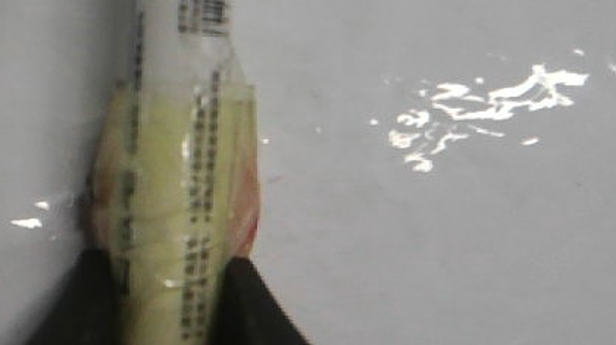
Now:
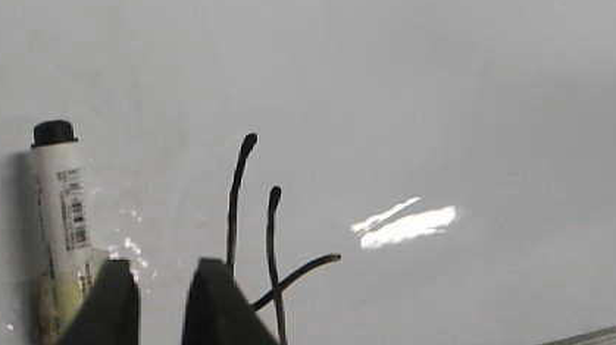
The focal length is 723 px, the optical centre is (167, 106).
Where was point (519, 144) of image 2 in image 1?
out of view
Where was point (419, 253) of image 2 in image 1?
out of view
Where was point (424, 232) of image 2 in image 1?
out of view
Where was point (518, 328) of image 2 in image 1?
out of view
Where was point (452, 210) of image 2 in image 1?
out of view
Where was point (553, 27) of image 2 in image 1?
out of view
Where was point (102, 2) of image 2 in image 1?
out of view
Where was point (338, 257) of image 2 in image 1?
out of view
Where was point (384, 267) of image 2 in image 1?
out of view
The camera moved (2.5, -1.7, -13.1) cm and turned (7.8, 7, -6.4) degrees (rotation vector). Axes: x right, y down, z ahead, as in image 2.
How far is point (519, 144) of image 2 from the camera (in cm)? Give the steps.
Match in image 1: out of view, so can't triangulate
Depth by eye ≈ 35.8 cm
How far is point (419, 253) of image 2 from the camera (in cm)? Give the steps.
Match in image 1: out of view, so can't triangulate
Depth by eye ≈ 32.6 cm
